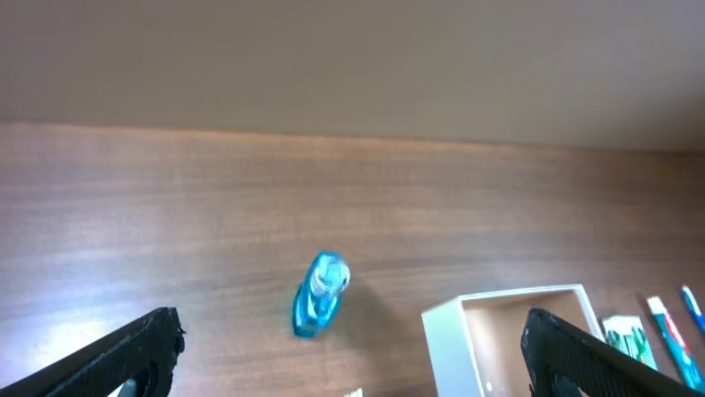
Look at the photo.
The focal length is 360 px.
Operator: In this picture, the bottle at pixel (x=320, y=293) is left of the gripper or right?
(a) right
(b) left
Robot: (b)
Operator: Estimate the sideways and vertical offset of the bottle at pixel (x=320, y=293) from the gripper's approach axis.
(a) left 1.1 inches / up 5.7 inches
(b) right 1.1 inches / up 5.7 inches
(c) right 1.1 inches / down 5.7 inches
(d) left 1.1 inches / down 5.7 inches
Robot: (d)
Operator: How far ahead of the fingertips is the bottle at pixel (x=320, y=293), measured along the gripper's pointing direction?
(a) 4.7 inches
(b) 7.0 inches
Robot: (b)
